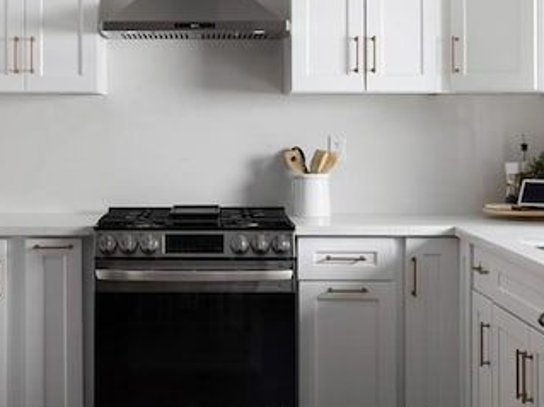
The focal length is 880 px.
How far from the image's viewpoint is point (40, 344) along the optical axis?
3.43m

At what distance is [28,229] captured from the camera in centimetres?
338

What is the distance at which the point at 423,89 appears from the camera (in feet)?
12.3

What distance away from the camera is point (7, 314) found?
3412 millimetres

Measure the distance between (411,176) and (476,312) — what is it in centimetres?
89

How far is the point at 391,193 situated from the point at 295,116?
1.81 ft

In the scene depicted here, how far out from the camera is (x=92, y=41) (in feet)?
11.7

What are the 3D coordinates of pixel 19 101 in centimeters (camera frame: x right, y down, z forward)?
(-113, -46, 386)

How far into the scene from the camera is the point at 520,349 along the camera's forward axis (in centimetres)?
285

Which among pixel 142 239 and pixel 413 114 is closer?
pixel 142 239

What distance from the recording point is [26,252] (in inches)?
134

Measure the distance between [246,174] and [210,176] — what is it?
162 mm

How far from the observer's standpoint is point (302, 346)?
352 cm

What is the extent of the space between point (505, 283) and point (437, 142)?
46.0 inches

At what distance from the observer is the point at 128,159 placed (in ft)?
12.9

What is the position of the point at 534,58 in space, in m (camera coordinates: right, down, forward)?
(1.02, -0.57, 3.56)

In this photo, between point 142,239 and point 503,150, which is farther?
point 503,150

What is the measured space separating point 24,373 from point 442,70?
6.88 ft

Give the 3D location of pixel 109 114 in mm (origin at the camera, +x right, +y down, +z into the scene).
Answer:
(-728, -398, 3913)

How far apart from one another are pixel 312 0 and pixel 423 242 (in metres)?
1.08
